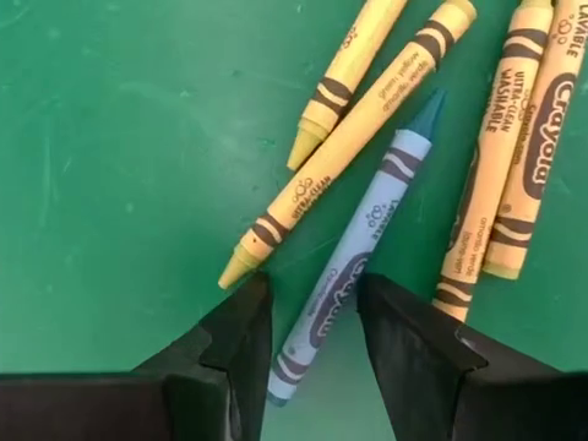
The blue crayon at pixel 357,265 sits 10 centimeters from the camera.
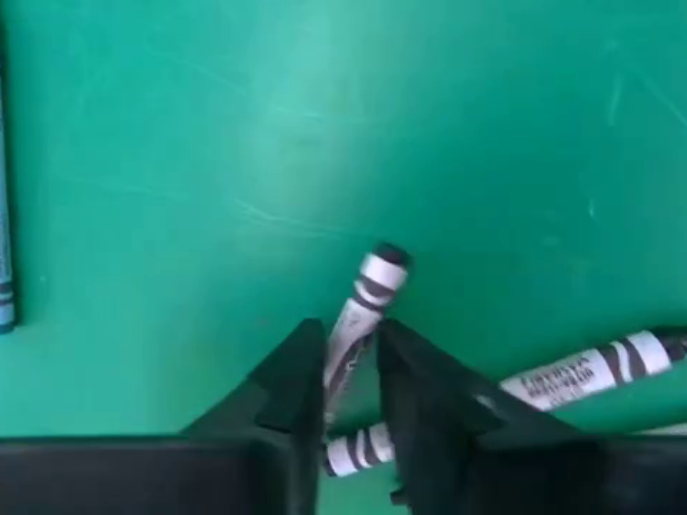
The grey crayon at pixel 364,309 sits 11 centimeters from the camera.
